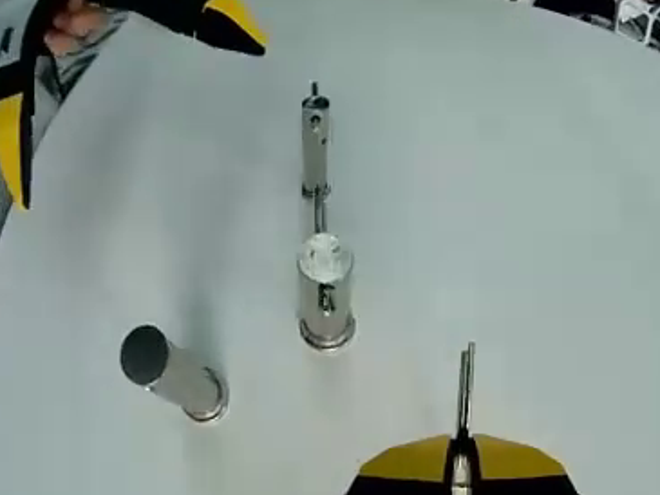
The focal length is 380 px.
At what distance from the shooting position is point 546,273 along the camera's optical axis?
0.659 ft

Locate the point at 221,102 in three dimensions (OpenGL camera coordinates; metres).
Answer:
(-0.090, 0.111, -0.279)

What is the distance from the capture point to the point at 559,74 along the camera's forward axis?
0.336 metres

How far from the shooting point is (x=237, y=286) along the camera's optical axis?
7.75 inches

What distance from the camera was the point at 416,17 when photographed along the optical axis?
1.232ft

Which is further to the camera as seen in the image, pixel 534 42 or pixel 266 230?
pixel 534 42

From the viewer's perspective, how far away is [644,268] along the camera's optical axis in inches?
8.02

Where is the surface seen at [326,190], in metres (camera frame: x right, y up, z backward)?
(-0.003, 0.033, -0.227)

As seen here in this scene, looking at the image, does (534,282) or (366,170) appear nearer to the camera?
(534,282)

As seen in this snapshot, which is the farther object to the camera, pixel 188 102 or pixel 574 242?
pixel 188 102

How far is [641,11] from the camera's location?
1.341 metres

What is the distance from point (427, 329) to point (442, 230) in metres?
0.063

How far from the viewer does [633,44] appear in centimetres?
45.9

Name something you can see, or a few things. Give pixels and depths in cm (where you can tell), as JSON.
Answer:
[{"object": "cotter pin", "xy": [465, 378]}, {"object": "bare pin", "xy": [170, 371], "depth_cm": 11.3}]

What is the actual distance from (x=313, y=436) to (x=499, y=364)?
0.099 m

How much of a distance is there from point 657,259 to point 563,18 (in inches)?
18.25

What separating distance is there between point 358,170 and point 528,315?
135 millimetres

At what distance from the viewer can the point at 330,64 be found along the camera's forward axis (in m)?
0.309
